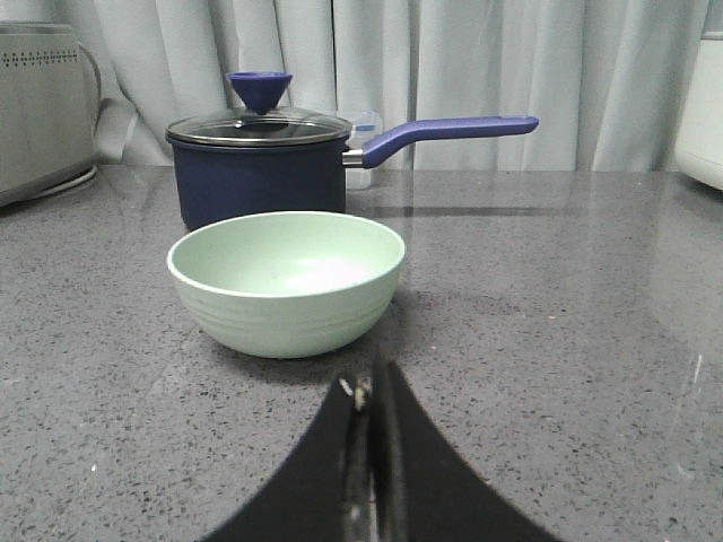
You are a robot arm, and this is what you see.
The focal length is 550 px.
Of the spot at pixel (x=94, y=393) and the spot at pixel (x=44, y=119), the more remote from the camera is the spot at pixel (x=44, y=119).
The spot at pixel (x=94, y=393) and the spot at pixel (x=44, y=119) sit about 17.1in from each other.
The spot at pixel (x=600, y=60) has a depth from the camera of 27.2in.
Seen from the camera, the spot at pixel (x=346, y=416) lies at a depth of 3.6in.
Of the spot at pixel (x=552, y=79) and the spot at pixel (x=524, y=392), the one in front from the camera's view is the spot at pixel (x=524, y=392).
